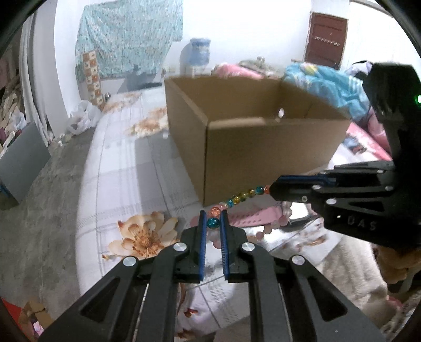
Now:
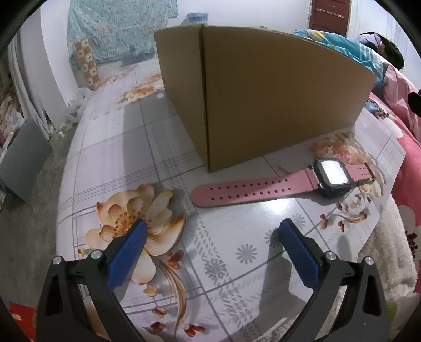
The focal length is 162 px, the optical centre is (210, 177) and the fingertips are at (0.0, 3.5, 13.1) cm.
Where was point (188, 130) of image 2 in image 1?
[190, 173]
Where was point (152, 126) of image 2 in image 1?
[160, 165]
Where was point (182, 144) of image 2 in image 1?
[184, 183]
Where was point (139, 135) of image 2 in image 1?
[149, 170]
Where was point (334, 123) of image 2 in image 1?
[308, 165]
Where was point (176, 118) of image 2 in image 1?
[179, 160]
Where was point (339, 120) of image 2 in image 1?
[314, 162]
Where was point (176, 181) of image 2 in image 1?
[180, 212]
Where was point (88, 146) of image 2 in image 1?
[105, 173]
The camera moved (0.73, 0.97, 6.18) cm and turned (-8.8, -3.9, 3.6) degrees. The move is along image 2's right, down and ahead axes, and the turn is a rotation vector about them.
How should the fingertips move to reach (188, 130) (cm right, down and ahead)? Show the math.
In image 1: (190, 173)
Lens distortion: too large to triangulate
Estimated depth ≈ 16.1 cm
Right of the camera ≈ -2.3 cm
Down from the camera ≈ -4.8 cm
From the fingertips = (right, down, depth) - fingertips = (-2.3, -4.8, 16.1) - (0.0, 3.5, 13.1) = (-2.3, -8.3, 3.0) cm
Between the fingers? no
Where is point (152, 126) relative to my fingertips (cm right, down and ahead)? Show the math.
In image 1: (160, 165)
Lens distortion: too large to triangulate
Estimated depth ≈ 18.7 cm
Right of the camera ≈ -7.3 cm
Down from the camera ≈ -6.4 cm
From the fingertips = (right, down, depth) - fingertips = (-7.3, -6.4, 18.7) - (0.0, 3.5, 13.1) = (-7.3, -9.9, 5.6) cm
Between the fingers? no
